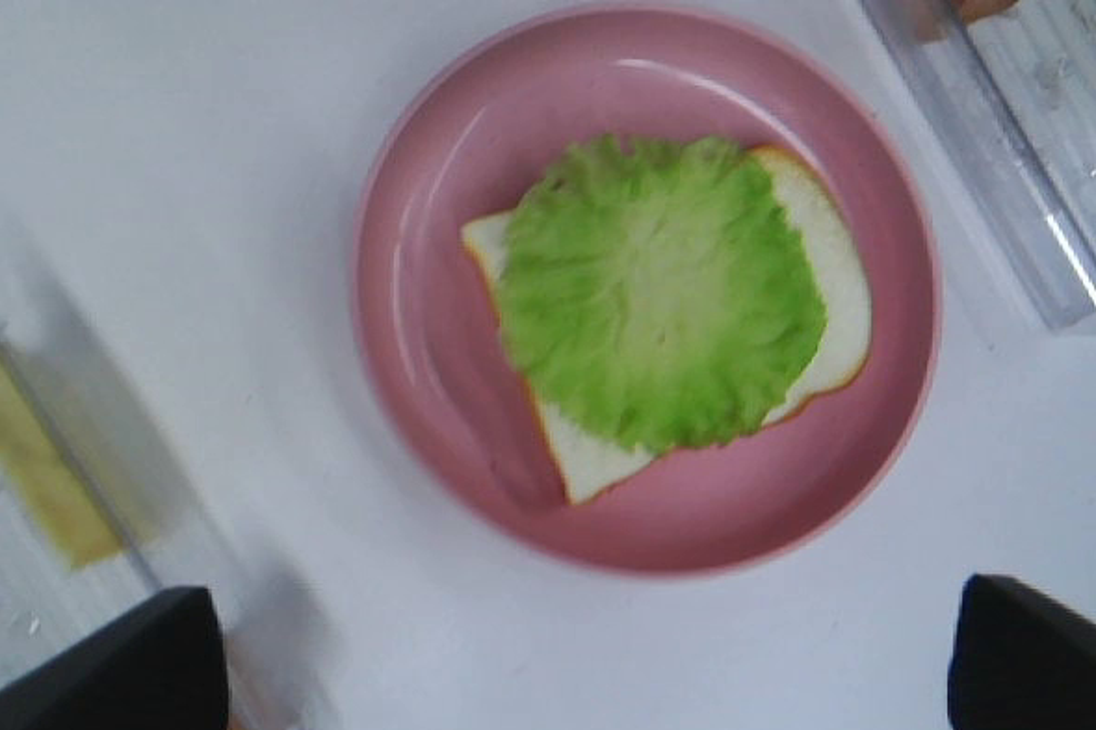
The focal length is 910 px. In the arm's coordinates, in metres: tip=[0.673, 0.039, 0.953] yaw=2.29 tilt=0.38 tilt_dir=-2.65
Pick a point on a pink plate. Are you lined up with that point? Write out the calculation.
Pink plate: at (584, 73)
Where the gripper would land: (522, 494)
Offset right in the picture ≈ 0.020 m
Offset up in the picture ≈ 0.153 m
Picture right, in the arm's axes = (cos(yaw), sin(yaw)) = (cos(2.29), sin(2.29)) = (-0.659, 0.752)
Picture up, in the arm's axes = (-sin(yaw), cos(yaw)) = (-0.752, -0.659)
Move = offset right * picture right + offset up * picture up = 0.020 * (-0.659, 0.752) + 0.153 * (-0.752, -0.659) = (-0.128, -0.086) m
New position = tip + move = (0.673, 0.039) + (-0.128, -0.086) = (0.545, -0.047) m
Length of the move = sqrt((-0.128)^2 + (-0.086)^2) = 0.154 m
Lined up (within 0.02 m)? 0.154 >= 0.02, so no
